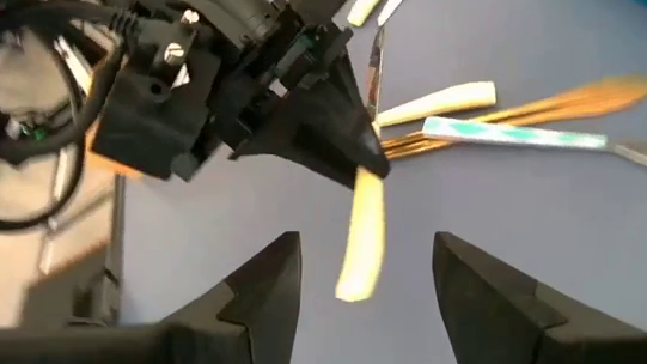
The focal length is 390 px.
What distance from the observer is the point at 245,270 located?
78mm

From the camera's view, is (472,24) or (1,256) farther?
(1,256)

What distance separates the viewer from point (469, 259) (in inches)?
3.26

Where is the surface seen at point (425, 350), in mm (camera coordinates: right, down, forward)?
(65, 108, 243)

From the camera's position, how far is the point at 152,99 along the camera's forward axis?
146 mm

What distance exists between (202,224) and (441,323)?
0.26 m

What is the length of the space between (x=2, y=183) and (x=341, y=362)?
135.05 inches

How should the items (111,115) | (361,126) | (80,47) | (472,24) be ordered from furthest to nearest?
(80,47) > (472,24) > (361,126) > (111,115)

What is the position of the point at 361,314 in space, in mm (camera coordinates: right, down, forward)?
(28, 95, 275)

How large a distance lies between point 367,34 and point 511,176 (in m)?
0.22

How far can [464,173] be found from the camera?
0.28 meters

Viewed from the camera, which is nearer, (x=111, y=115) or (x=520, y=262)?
(x=111, y=115)

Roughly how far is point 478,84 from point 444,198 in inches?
3.70

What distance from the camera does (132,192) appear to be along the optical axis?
493 millimetres

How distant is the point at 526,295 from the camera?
0.07m

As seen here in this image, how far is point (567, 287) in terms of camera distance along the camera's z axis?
220 mm

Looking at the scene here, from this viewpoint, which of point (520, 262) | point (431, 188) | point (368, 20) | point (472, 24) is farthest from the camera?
point (368, 20)

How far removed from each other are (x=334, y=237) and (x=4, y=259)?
8.203 feet

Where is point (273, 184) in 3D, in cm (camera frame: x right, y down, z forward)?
(-4.8, 0.3, 37.6)

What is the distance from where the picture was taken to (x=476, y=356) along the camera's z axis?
80mm

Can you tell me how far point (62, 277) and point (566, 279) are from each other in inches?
83.29

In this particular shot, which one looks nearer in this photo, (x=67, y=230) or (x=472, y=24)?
(x=472, y=24)

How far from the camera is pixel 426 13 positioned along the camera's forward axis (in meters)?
0.37
